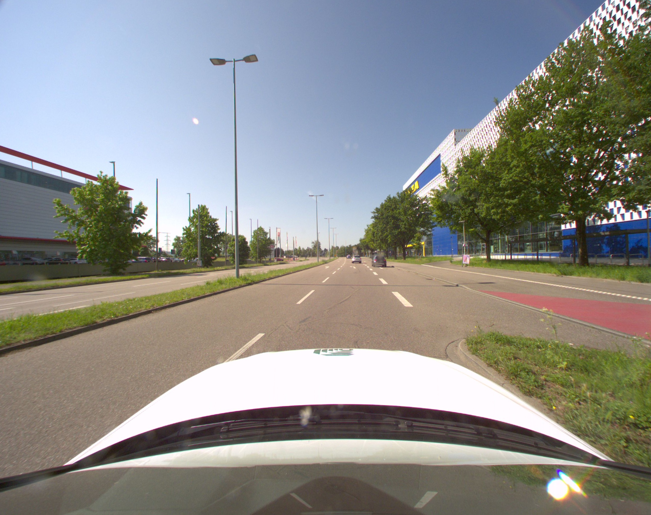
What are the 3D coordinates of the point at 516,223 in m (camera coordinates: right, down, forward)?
(21.11, -3.65, 27.55)

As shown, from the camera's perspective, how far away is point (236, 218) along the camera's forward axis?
13.2m

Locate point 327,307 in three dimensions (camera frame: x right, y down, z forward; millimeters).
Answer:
(-63, 1494, 7187)

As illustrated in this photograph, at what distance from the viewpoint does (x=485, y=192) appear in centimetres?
2054

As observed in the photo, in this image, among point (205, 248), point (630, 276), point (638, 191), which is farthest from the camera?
point (205, 248)

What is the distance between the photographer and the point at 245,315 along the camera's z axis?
626cm

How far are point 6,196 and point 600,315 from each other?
10129 centimetres

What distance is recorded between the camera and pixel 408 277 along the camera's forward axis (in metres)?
16.9

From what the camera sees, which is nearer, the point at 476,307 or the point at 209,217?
the point at 476,307

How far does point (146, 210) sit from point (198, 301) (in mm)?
25004

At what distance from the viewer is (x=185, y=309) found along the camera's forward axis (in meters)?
6.90

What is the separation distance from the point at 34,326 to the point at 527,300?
41.4 feet

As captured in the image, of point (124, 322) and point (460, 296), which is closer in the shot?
point (124, 322)

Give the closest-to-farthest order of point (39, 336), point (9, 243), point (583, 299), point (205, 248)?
1. point (39, 336)
2. point (583, 299)
3. point (205, 248)
4. point (9, 243)

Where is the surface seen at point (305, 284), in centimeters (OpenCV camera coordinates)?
(-129, 146, 1296)

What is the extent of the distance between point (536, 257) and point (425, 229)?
2383cm

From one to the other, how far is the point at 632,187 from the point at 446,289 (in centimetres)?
1319

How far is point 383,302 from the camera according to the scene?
26.0ft

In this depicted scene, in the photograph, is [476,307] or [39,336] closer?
[39,336]

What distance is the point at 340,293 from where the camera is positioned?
32.0 feet

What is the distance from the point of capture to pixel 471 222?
30485 millimetres

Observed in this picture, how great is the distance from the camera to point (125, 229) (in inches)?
921

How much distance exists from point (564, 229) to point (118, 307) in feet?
150
